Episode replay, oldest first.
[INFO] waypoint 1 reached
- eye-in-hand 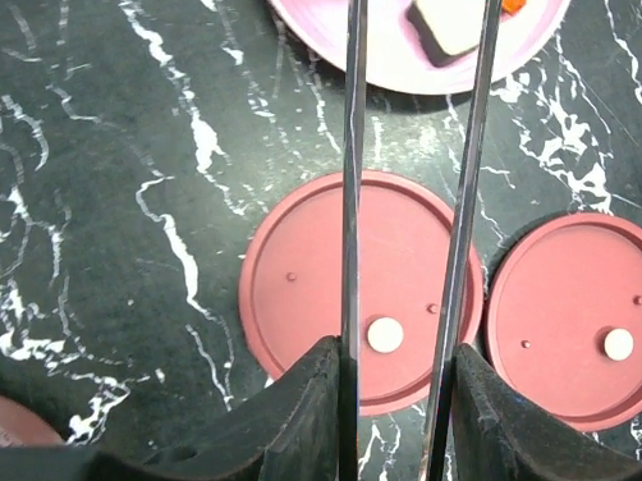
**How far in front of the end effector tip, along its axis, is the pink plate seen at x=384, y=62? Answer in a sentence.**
Counting only the direction the gripper points, the pink plate seen at x=384, y=62 is ahead of the jaw tips by 22.0 centimetres.

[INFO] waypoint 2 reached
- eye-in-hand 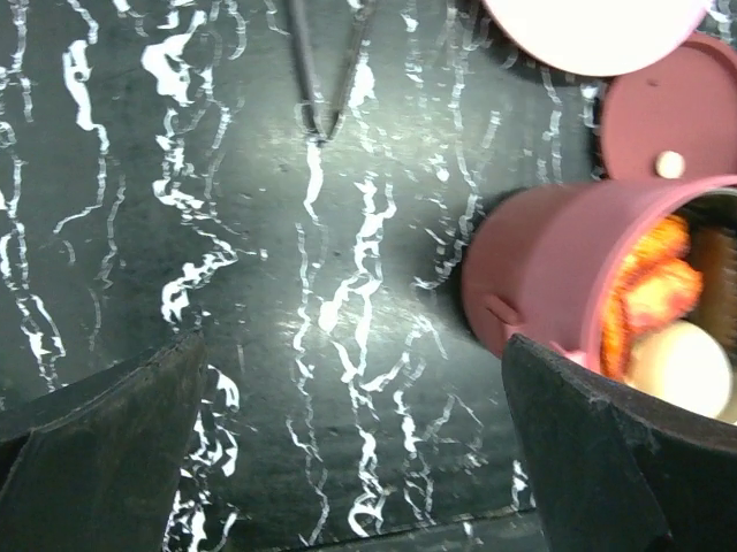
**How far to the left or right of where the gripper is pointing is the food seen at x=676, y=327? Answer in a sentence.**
The left/right displacement of the food seen at x=676, y=327 relative to the tool tip is 18.0 centimetres right.

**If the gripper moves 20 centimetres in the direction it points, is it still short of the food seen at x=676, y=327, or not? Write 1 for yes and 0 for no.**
0

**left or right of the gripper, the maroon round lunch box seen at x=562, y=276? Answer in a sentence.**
With respect to the fingers, the maroon round lunch box seen at x=562, y=276 is located on the right.

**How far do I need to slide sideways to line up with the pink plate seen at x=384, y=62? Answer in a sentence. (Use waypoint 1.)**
Laterally, the pink plate seen at x=384, y=62 lies away from the gripper tips by 0.9 centimetres left.

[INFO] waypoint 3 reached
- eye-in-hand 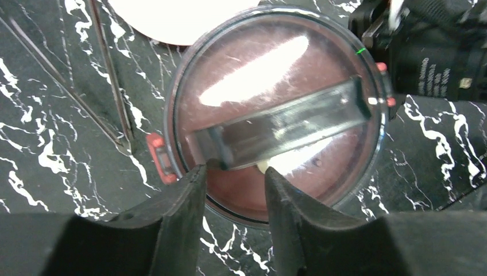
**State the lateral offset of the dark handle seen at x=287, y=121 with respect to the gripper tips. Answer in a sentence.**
The left/right displacement of the dark handle seen at x=287, y=121 relative to the tool tip is 2.9 centimetres right.

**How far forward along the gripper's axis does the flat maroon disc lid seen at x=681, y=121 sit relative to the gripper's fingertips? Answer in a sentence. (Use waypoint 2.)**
Along where the gripper points, the separation between its tips and the flat maroon disc lid seen at x=681, y=121 is 26.6 centimetres.

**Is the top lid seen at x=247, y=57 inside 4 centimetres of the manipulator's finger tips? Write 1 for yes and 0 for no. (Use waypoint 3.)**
0

